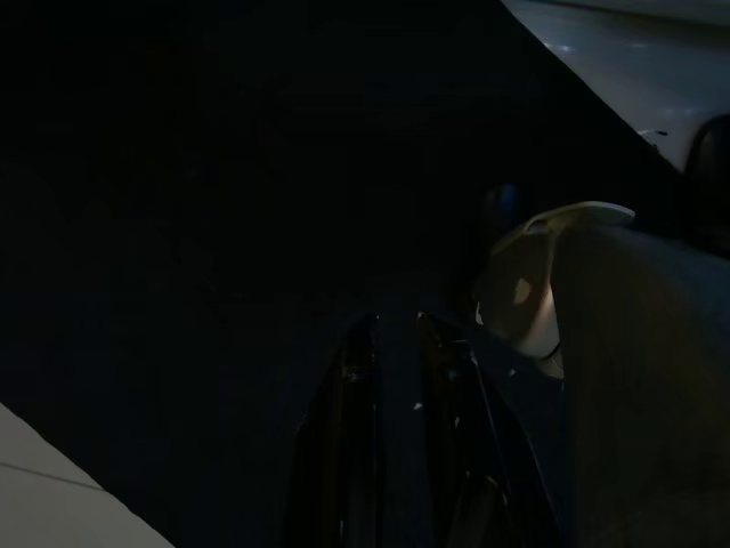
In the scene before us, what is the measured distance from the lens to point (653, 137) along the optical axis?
0.569 m

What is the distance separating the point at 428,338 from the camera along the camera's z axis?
90 mm

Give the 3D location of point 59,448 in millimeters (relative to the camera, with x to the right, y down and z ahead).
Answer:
(-423, 237, 625)

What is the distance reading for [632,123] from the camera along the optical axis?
1.862 ft

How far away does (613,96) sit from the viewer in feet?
1.843

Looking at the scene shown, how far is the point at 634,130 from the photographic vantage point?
56.1 centimetres

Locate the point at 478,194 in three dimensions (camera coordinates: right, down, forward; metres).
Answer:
(0.141, -0.102, 0.567)

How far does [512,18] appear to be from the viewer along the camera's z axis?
1.763 feet

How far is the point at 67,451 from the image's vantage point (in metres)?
0.623

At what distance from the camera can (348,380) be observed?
0.254 feet

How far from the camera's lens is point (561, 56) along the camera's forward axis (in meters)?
0.554

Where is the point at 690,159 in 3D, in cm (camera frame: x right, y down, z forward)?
(41.2, -14.9, 56.9)
